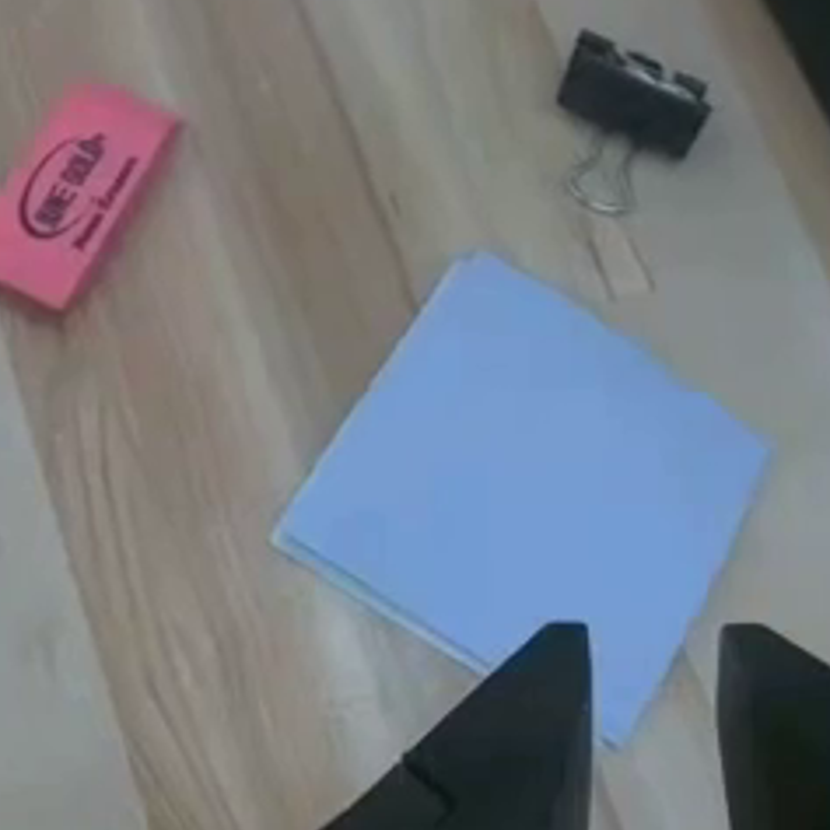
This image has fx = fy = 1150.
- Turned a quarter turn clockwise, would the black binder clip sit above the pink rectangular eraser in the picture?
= no
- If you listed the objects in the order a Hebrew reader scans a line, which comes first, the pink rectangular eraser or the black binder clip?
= the black binder clip
